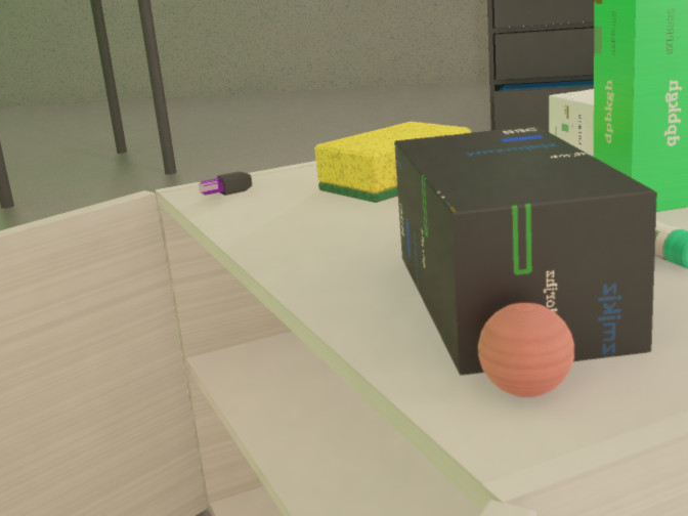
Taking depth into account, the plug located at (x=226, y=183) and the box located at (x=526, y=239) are 0.34 m apart.
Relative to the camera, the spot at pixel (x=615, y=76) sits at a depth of 0.48 m.
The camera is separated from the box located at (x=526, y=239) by 0.31 m.
